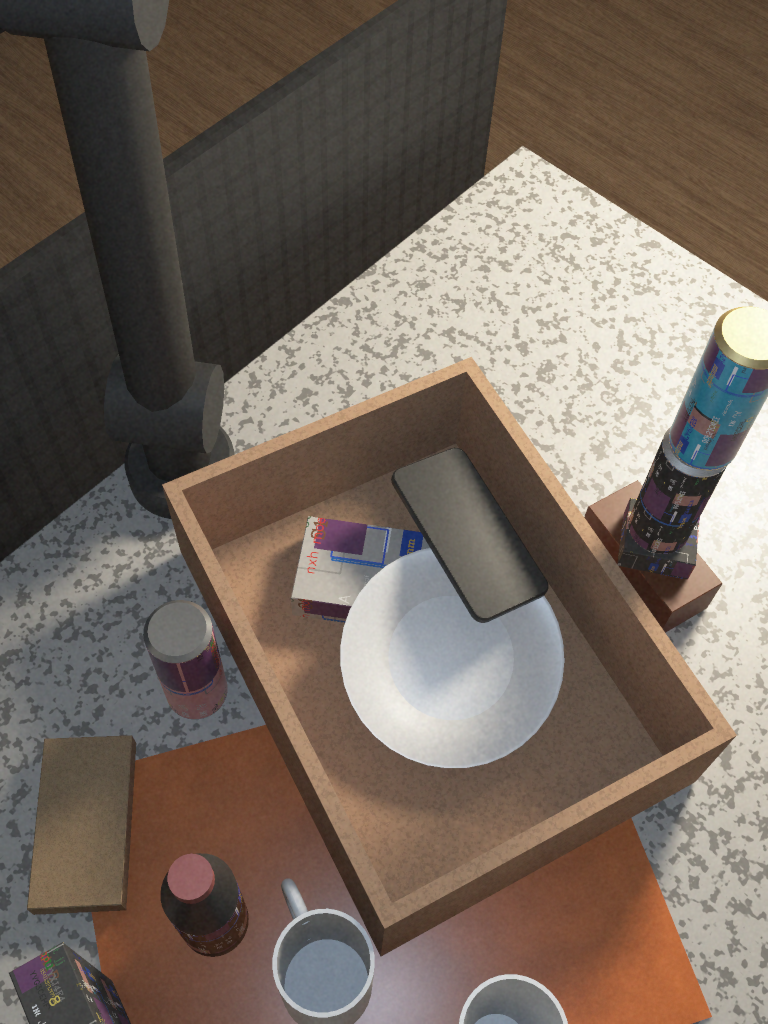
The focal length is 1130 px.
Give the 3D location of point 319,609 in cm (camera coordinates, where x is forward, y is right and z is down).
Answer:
(100.2, -5.7, 8.6)

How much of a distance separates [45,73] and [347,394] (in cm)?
174.4

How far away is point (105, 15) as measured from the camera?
2.105 feet

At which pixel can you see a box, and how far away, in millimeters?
(83, 825), 904 millimeters

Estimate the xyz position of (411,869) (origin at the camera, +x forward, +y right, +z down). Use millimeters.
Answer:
(913, 22, 288)

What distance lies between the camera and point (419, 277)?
1233mm

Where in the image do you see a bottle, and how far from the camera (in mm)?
[205,904], 770 mm

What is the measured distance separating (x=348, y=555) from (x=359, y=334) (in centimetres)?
28.8

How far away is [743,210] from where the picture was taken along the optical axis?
2346 millimetres

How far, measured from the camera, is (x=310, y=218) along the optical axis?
1197 millimetres

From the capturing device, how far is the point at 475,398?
40.34 inches

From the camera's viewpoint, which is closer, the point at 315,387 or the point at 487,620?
the point at 487,620

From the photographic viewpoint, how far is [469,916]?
0.899m

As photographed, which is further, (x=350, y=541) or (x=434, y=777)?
(x=350, y=541)

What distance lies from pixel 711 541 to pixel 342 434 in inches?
14.51

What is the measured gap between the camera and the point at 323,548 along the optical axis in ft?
3.333

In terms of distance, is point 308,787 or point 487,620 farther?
point 487,620

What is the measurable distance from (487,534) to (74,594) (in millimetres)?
379

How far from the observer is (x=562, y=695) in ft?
3.249
